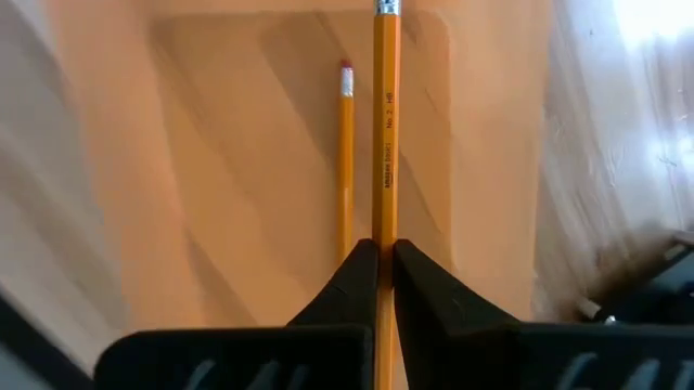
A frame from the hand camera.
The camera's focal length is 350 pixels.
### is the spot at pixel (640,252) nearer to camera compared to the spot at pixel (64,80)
nope

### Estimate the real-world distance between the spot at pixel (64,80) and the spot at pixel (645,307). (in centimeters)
42.3

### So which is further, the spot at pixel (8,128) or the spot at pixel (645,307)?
spot at pixel (645,307)

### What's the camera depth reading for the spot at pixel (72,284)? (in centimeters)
19.4

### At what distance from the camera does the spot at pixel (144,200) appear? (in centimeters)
19.3

